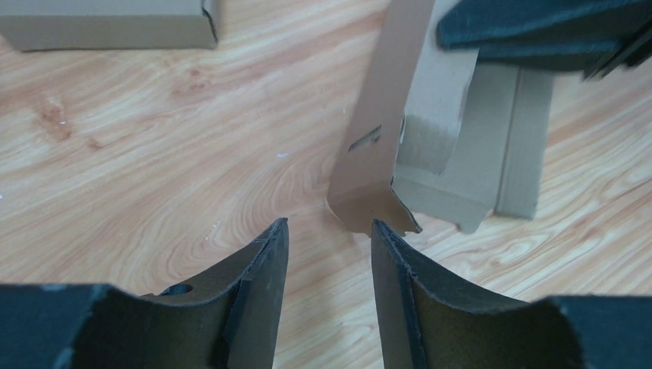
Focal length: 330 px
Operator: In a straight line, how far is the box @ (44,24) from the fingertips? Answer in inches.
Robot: 8.6 in
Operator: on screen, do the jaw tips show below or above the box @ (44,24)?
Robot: below
